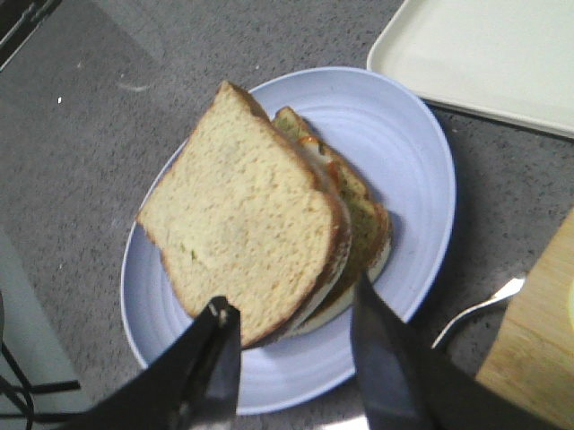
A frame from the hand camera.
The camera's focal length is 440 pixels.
Query: If the camera panned right, would the wooden cutting board seen at (529, 363)'s distance from the centre of the view grow?
a: yes
b: no
Result: b
Query: Which way should the white tray seen at (493, 58) slide to reach the farther side edge of the photo, left or right?
a: right
b: left
Result: b
Query: Is a small rightward camera yaw a good way to centre the white tray seen at (493, 58)?
a: yes
b: no
Result: a
